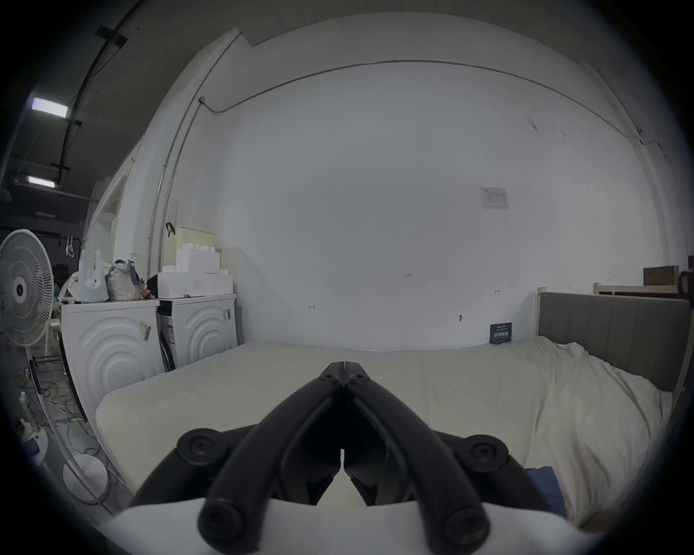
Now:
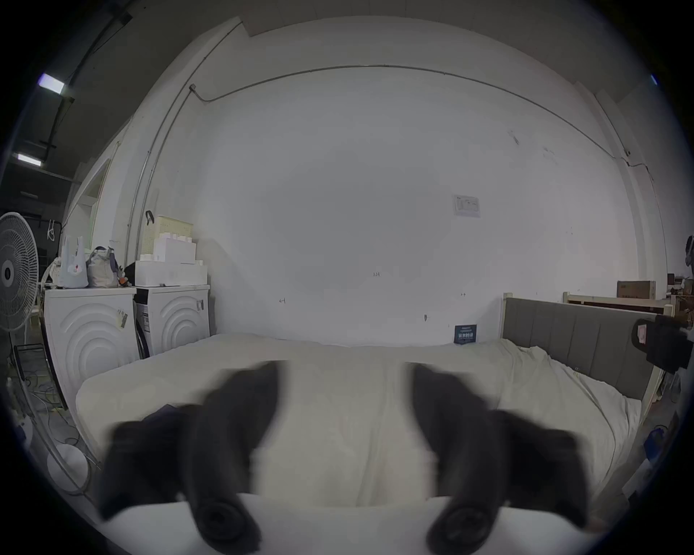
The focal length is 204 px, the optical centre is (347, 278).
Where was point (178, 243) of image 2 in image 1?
[201, 253]
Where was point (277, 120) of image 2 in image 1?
[292, 124]
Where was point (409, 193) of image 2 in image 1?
[435, 188]
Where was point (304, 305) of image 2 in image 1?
[333, 310]
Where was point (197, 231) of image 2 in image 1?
[220, 240]
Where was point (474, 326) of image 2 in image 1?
[509, 324]
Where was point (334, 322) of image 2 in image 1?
[366, 326]
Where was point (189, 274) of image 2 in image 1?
[214, 284]
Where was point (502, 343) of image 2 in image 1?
[539, 341]
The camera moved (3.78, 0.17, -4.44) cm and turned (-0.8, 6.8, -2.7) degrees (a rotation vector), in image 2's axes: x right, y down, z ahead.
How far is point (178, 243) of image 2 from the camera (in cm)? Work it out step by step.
Match in image 1: (201, 253)
Lens distortion: too large to triangulate
Depth ≈ 103.1 cm
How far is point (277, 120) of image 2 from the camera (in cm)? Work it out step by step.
Match in image 1: (292, 124)
Lens distortion: too large to triangulate
Depth ≈ 140.5 cm
